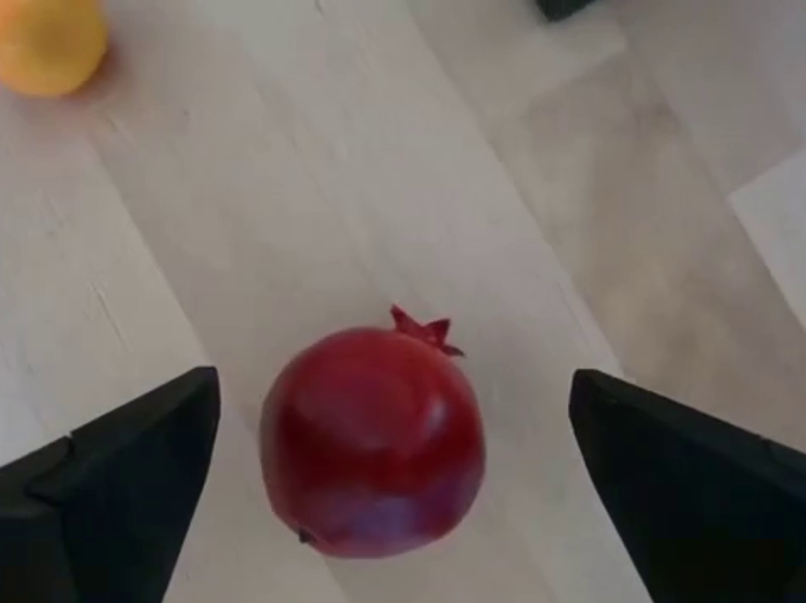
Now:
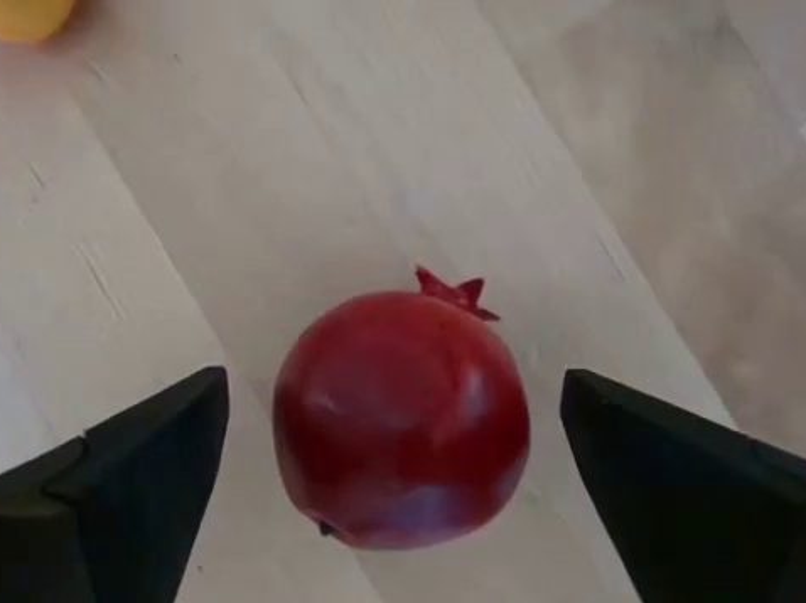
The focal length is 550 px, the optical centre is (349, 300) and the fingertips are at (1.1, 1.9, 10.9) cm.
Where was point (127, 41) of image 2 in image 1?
[142, 96]
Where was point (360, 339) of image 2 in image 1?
[340, 369]
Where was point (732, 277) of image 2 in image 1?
[670, 323]
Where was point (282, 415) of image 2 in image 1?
[268, 435]
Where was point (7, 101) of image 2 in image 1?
[32, 147]
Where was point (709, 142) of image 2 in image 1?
[650, 206]
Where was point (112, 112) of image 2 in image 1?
[126, 159]
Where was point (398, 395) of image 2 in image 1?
[371, 418]
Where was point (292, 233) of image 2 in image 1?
[283, 272]
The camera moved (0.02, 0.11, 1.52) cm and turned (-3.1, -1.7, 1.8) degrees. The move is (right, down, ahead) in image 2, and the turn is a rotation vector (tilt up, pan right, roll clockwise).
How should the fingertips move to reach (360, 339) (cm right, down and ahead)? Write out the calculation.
Same point in image 1: (340, 369)
Lens distortion: small
With the camera's turn undone = (340, 369) rotated by (3.1, 1.7, -1.8) degrees = (358, 339)
Shift in x = 358 − 360 = -2 px, too small to triangulate
Depth by eye ≈ 9.2 cm
Right of the camera = (x − centre x) × depth / focal length = (360 − 349) × 9.2 / 550 = 0.2 cm
Down from the camera = (y − centre y) × depth / focal length = (339 − 300) × 9.2 / 550 = 0.7 cm
Offset = (right, down, depth) − fingertips = (0.2, 0.7, 9.2) − (1.1, 1.9, 10.9) = (-0.9, -1.2, -1.7) cm
Is that point where the fingertips would close? maybe
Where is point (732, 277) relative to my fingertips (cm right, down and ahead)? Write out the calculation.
Same point in image 1: (670, 323)
Lens distortion: small
With the camera's turn undone = (670, 323) rotated by (3.1, 1.7, -1.8) degrees = (692, 283)
Shift in x = 692 − 732 = -40 px
Pixels from centre = 692 − 349 = 343 px
Depth = (focal length × move right − pixels from centre × move ahead) / shift = (550 × 0.02 − 343 × 1.52) / (-40) = (11 − 521.36) / (-40) = -510.36 / (-40) = 12.8 cm
Right of the camera = (x − centre x) × depth / focal length = (732 − 349) × 12.8 / 550 = 8.9 cm
Down from the camera = (y − centre y) × depth / focal length = (277 − 300) × 12.8 / 550 = -0.5 cm
Offset = (right, down, depth) − fingertips = (8.9, -0.5, 12.8) − (1.1, 1.9, 10.9) = (7.8, -2.4, 1.9) cm
Is that point where the fingertips would close? no
